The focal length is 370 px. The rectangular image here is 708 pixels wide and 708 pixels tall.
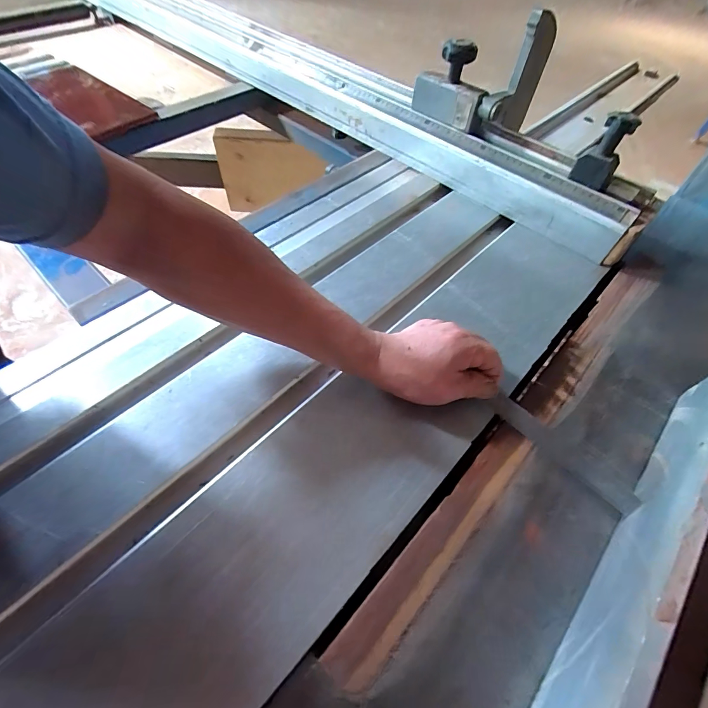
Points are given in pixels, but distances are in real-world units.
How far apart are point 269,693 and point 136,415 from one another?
0.239m

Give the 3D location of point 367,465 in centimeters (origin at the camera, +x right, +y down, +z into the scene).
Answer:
(1.2, 9.8, 32.4)

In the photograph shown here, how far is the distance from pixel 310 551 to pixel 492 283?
370mm

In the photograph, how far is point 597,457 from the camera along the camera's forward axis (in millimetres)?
340

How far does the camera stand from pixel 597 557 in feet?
0.956

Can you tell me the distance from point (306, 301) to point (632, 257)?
47.4 centimetres

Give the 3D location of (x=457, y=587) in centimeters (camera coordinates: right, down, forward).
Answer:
(7.7, 17.3, 27.3)

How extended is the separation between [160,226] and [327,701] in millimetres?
339

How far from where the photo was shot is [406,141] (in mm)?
585

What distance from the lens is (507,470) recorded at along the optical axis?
0.328 metres

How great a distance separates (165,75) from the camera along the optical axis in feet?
2.914

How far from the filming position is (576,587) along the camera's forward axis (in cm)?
27.6

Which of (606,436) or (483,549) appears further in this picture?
(606,436)

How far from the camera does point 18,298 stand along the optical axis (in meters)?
1.453

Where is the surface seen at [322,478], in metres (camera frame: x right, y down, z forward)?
(-0.027, 0.107, 0.317)

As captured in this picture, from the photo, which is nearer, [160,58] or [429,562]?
[429,562]

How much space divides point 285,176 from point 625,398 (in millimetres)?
1121

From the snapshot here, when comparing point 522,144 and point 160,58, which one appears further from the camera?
point 160,58

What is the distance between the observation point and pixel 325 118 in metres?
0.680

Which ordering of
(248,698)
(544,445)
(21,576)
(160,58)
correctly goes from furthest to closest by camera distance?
(160,58) > (544,445) > (21,576) > (248,698)

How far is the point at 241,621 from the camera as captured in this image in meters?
0.259

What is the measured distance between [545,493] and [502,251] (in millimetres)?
329

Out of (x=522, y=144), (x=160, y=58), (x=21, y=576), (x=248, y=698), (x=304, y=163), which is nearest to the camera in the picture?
(x=248, y=698)
